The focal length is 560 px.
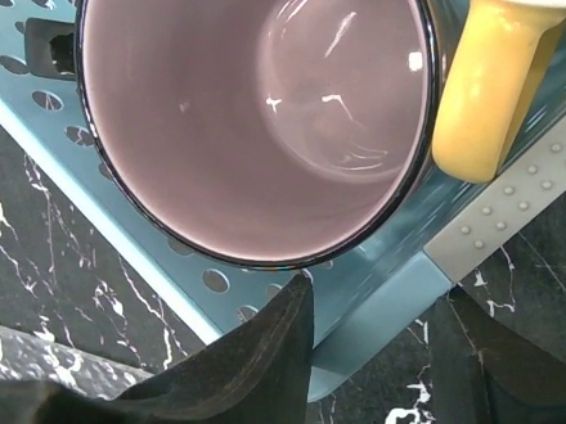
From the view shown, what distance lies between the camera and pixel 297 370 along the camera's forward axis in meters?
0.12

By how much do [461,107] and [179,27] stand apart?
0.08 m

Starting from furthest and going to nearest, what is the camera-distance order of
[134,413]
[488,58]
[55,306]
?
[55,306] → [488,58] → [134,413]

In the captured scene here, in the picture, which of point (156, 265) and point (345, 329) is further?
point (156, 265)

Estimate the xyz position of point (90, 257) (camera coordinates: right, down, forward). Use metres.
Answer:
(-0.092, 0.022, 0.291)

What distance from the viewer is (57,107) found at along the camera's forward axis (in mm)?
174

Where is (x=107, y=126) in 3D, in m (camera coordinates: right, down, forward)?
(-0.041, -0.021, 0.144)

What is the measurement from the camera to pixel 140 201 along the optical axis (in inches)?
5.75

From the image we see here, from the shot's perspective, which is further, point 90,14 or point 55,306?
point 55,306

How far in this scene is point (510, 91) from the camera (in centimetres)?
9.8

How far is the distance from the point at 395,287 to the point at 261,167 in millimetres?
54

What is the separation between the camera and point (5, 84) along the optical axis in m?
0.17

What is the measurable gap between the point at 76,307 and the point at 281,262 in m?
0.20

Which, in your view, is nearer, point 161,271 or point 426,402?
point 161,271

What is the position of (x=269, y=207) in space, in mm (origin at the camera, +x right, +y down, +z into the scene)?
(-3, -1, 152)

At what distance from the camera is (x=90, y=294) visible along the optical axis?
0.975 feet

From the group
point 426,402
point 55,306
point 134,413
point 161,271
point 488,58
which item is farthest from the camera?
point 55,306

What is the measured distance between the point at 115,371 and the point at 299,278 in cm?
19.0

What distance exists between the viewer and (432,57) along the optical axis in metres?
0.11

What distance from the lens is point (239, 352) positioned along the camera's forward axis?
0.310 feet

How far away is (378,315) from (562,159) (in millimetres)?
55

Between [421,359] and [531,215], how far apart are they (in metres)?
0.13

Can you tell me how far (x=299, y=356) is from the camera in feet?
0.38
